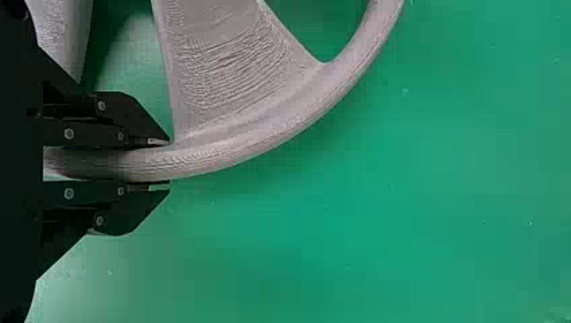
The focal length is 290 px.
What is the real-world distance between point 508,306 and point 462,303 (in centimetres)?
5.7

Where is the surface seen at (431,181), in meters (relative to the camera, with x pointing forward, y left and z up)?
(0.246, -0.123, -0.014)

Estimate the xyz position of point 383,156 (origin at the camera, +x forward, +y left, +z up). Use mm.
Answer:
(235, -78, 6)

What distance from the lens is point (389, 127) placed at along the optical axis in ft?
0.770

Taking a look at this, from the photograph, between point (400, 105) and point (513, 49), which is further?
point (513, 49)

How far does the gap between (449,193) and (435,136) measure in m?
0.051

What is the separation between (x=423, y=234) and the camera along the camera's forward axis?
0.810 feet

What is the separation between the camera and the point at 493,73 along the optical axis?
0.839 ft

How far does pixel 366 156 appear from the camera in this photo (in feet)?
0.765

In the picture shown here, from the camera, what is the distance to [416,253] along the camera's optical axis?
0.806 feet

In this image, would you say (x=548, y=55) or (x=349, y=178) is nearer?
(x=349, y=178)

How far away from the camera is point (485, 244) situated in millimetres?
264

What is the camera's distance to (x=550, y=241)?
11.24 inches

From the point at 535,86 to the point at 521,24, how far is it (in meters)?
0.058

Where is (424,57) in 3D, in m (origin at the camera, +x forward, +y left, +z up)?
(0.238, -0.114, 0.088)

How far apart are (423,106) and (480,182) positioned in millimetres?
90

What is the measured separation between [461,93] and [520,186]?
0.363 feet

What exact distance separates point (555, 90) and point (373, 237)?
230 millimetres

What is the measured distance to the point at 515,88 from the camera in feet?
0.863

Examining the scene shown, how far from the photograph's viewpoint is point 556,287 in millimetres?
292

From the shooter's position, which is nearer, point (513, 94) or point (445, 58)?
point (445, 58)
